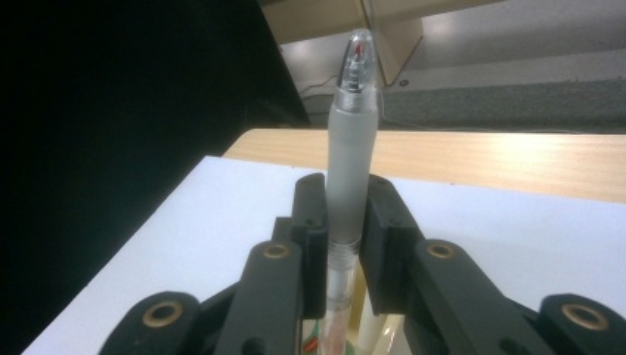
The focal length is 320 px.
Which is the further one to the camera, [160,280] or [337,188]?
[160,280]

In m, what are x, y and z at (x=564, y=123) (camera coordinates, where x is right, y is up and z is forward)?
(0.910, 0.194, 1.148)

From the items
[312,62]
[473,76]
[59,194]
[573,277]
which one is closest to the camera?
[573,277]

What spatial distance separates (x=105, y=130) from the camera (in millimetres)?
1078

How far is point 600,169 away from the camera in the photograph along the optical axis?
10.91 inches

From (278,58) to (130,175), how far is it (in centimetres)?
75.3

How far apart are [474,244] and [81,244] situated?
1.223 m

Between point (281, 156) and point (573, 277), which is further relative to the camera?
point (281, 156)

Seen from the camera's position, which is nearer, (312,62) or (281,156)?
(281,156)

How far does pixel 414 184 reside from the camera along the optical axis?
321 mm

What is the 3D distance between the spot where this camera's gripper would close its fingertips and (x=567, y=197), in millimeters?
237

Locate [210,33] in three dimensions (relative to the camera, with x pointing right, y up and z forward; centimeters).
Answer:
(-40.6, 57.2, 127.1)

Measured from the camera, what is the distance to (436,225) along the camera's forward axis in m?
0.279

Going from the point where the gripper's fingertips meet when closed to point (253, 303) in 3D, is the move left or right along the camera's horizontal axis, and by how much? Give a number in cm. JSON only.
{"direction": "left", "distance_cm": 1.9}

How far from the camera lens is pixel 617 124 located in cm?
106.0

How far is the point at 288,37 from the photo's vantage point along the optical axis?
182.0cm

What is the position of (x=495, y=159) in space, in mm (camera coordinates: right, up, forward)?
(188, 19, 329)

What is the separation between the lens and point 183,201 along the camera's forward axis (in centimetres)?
46.5

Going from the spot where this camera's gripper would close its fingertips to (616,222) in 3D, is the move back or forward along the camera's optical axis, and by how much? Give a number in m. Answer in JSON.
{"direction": "forward", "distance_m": 0.113}

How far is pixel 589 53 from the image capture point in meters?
1.343

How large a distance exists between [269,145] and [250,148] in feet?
0.122

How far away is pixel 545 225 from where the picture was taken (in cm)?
24.2

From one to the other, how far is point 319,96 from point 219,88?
2.590 feet

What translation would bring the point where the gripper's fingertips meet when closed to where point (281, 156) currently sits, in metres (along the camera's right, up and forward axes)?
(-0.055, 0.038, 0.369)

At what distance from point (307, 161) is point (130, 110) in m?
0.960

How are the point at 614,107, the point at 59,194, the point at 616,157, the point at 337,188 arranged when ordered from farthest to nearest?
the point at 614,107 → the point at 59,194 → the point at 616,157 → the point at 337,188

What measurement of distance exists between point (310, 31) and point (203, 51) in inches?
26.66
